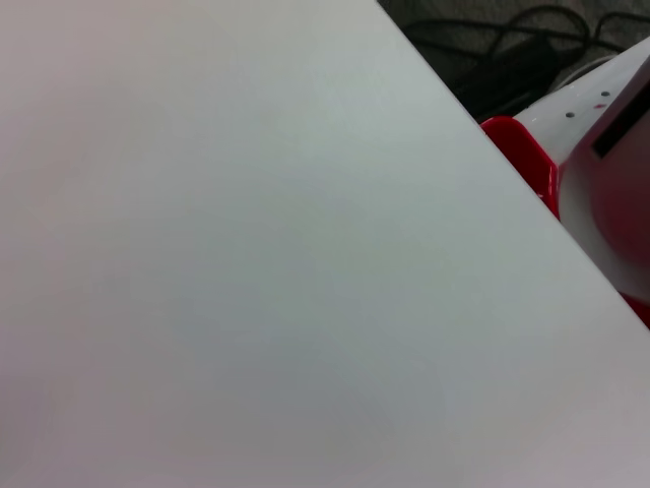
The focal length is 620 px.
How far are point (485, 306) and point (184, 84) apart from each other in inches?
5.65

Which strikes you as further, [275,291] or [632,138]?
[632,138]

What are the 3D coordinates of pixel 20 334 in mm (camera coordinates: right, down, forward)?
(-104, 30, 218)

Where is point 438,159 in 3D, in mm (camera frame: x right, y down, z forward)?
(45, -34, 235)

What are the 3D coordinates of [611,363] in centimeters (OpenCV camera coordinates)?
(9.9, 3.9, 21.1)

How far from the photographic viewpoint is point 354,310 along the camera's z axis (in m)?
0.218

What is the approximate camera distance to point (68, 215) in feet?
0.758

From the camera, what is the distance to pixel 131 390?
212mm

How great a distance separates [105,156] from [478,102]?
1.109 m

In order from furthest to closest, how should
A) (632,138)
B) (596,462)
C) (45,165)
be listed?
(632,138) → (45,165) → (596,462)

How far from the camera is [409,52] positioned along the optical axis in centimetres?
24.8

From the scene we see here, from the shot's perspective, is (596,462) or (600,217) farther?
(600,217)

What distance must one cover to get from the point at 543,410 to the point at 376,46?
15.1 centimetres

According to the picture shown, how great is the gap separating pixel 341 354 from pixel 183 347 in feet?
0.181

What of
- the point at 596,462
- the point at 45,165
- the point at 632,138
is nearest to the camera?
the point at 596,462

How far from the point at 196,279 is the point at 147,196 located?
3.8cm

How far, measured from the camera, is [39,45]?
25.3 cm

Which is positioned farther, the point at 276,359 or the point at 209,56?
the point at 209,56

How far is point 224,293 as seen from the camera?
221mm

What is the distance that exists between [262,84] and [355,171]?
2.05 inches

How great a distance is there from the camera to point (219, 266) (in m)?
0.224

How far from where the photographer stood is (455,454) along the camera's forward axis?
20.3 cm

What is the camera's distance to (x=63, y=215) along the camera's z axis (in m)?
0.231
